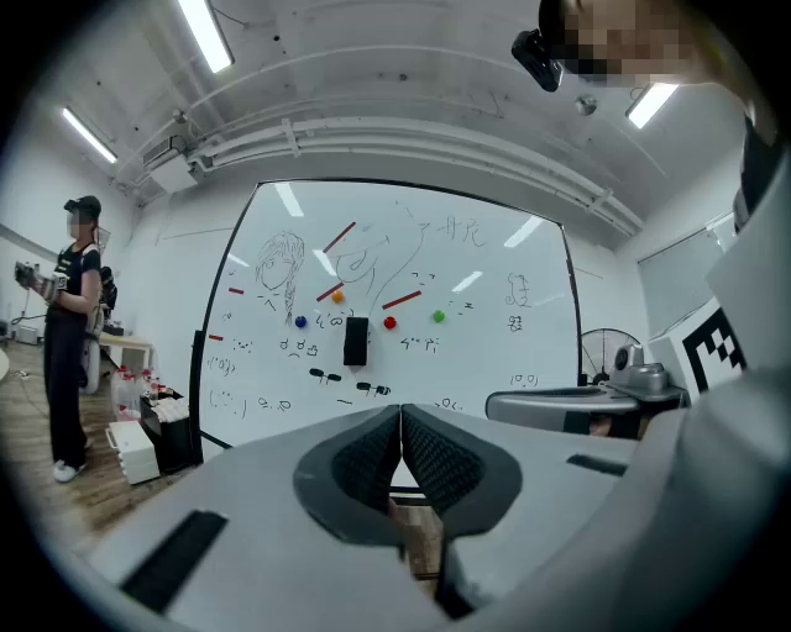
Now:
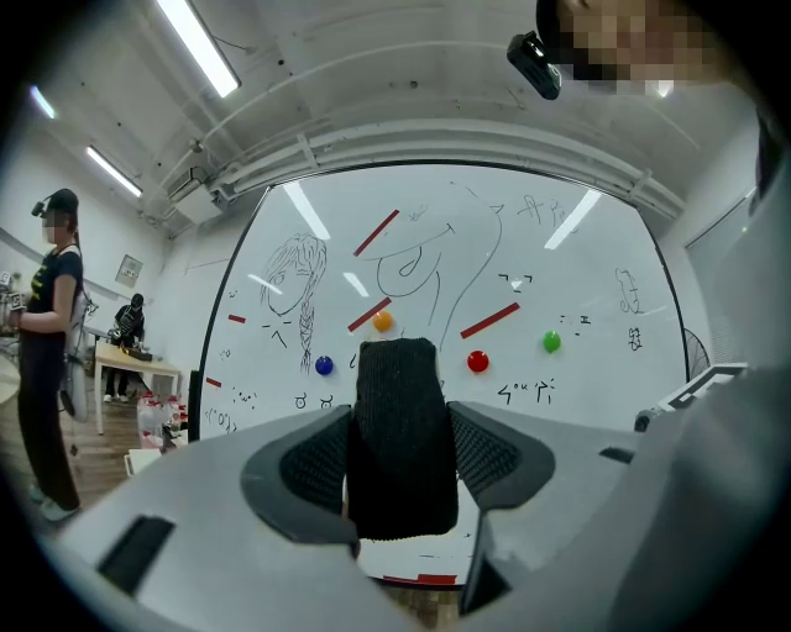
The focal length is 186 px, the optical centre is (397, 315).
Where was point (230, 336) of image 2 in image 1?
[230, 303]
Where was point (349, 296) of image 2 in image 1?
[318, 280]
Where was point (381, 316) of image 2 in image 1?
[337, 293]
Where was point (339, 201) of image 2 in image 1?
[315, 209]
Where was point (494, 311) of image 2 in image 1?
[404, 295]
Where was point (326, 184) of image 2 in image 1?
[310, 189]
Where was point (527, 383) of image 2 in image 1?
[420, 338]
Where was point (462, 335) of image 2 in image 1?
[383, 307]
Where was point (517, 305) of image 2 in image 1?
[419, 292]
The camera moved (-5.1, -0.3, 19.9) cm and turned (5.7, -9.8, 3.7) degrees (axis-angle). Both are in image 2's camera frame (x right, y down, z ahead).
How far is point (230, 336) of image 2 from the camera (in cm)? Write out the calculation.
In image 1: (230, 303)
Lens distortion: too large to triangulate
Depth by eye ~ 31.7 cm
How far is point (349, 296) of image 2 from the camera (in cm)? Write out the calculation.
In image 1: (318, 280)
Lens distortion: small
With the camera's turn undone = (318, 280) rotated by (-5.7, 9.8, -3.7) degrees = (353, 304)
Disparity in y = 304 - 296 = 8 px, too small to triangulate
Depth by eye ~ 30.2 cm
